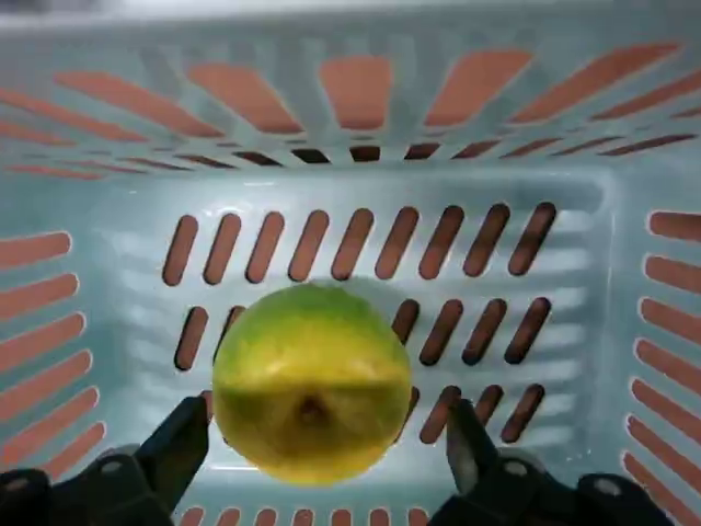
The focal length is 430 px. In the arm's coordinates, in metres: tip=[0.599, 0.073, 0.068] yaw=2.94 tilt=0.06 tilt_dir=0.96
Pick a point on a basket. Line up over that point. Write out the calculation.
Basket: at (330, 219)
Spot straight below the gripper: (329, 406)
Error right in the picture: about -0.005 m
Error up in the picture: about 0.064 m
Picture right, in the arm's axes = (cos(yaw), sin(yaw)) = (cos(2.94), sin(2.94)) = (-0.980, 0.200)
Picture up, in the arm's axes = (-sin(yaw), cos(yaw)) = (-0.200, -0.980)
Move = error right * picture right + error up * picture up = -0.005 * (-0.980, 0.200) + 0.064 * (-0.200, -0.980) = (-0.008, -0.064) m
Target = tip + move = (0.599, 0.073) + (-0.008, -0.064) = (0.591, 0.009) m
Length of the move = sqrt((-0.008)^2 + (-0.064)^2) = 0.064 m
Lined up before moving (within 0.02 m)? 0.064 >= 0.02, so no
